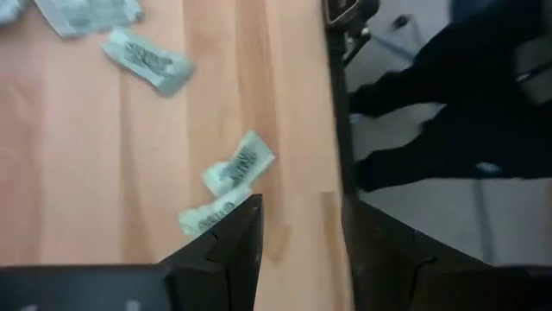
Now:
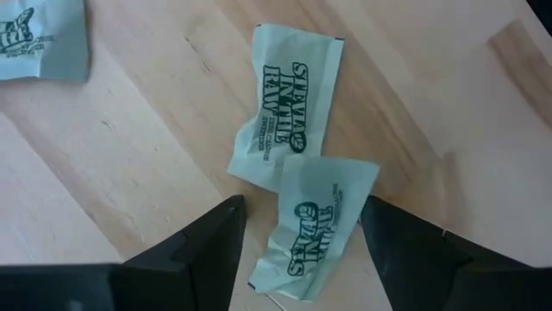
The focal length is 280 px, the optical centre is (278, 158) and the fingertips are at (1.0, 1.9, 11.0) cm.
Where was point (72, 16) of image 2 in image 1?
[185, 71]
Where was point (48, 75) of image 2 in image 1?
[159, 87]
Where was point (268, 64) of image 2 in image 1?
[245, 146]
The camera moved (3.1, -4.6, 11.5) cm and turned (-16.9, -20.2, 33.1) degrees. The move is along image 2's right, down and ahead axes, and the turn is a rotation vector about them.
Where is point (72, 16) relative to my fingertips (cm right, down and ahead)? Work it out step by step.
In image 1: (185, 71)
Lens distortion: small
Without the rotation = (185, 71) rotated by (16.9, 20.2, -33.1) degrees = (221, 28)
Parallax in x = 221 - 72 = 149 px
Pixels from centre = 221 - 278 = -57 px
Depth = (focal length × move right - pixels from centre × move ahead) / parallax = (280 × 3.1 - (-57) × 11.5) / 149 = (868 - (-655.5)) / 149 = 1523.5 / 149 = 10.2 cm
Right of the camera = (x - centre x) × depth / focal length = (72 - 278) × 10.2 / 280 = -7.5 cm
Down from the camera = (y - centre y) × depth / focal length = (16 - 158) × 10.2 / 280 = -5.2 cm
From the fingertips = (right, down, depth) - fingertips = (-7.5, -5.2, 10.2) - (1.0, 1.9, 11.0) = (-8.5, -7.1, -0.8) cm
Would closing now pinch that exact spot? no
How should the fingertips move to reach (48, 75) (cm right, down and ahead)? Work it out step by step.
In image 1: (159, 87)
Lens distortion: small
Without the rotation = (159, 87) rotated by (16.9, 20.2, -33.1) degrees = (213, 58)
Parallax in x = 213 - 48 = 165 px
Pixels from centre = 213 - 278 = -65 px
Depth = (focal length × move right - pixels from centre × move ahead) / parallax = (280 × 3.1 - (-65) × 11.5) / 165 = (868 - (-747.5)) / 165 = 1615.5 / 165 = 9.8 cm
Right of the camera = (x - centre x) × depth / focal length = (48 - 278) × 9.8 / 280 = -8.1 cm
Down from the camera = (y - centre y) × depth / focal length = (75 - 158) × 9.8 / 280 = -2.9 cm
From the fingertips = (right, down, depth) - fingertips = (-8.1, -2.9, 9.8) - (1.0, 1.9, 11.0) = (-9.1, -4.8, -1.2) cm
Would closing now pinch that exact spot? no
